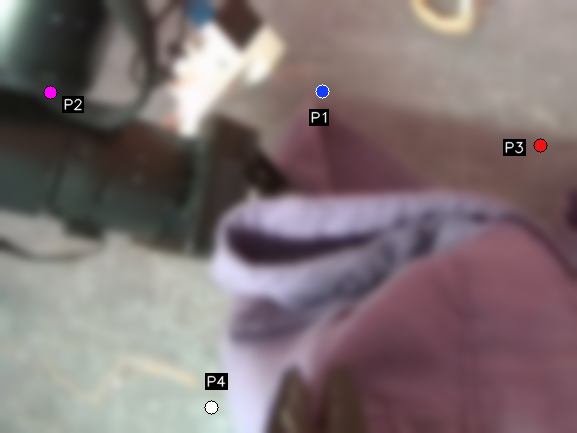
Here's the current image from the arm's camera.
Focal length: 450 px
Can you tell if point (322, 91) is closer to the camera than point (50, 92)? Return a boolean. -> False
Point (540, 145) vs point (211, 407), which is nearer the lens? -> Comparing point (540, 145) and point (211, 407), the smaller distance from the camera belongs to point (540, 145).
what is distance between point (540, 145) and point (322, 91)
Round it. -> A straight line from point (540, 145) to point (322, 91) would be 7 in long.
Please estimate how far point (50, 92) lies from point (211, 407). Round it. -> distance from point (50, 92) to point (211, 407) is roughly 10 in
